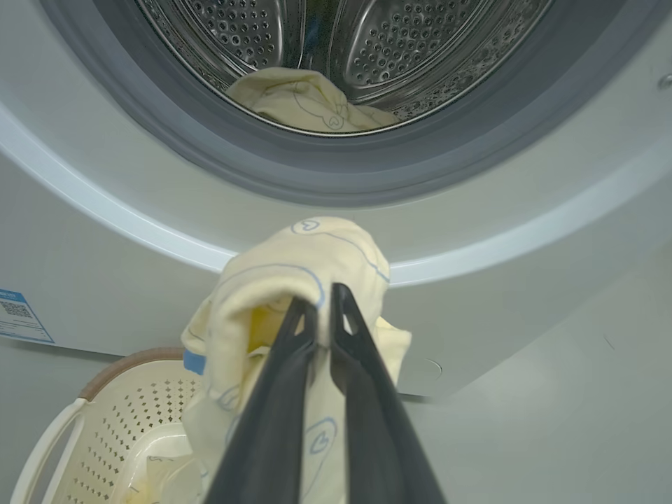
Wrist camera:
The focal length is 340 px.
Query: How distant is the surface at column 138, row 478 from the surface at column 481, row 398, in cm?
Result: roughly 46.4 centimeters
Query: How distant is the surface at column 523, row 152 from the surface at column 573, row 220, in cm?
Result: roughly 7.2 centimeters
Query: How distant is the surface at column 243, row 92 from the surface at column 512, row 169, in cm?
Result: roughly 24.4 centimeters
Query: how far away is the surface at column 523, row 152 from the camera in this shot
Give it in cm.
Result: The surface at column 523, row 152 sits about 23.5 centimeters away.
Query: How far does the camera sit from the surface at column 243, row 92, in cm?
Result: The camera is 31.8 centimeters from the surface at column 243, row 92.
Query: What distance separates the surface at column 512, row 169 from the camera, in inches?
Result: Approximately 9.6 inches.
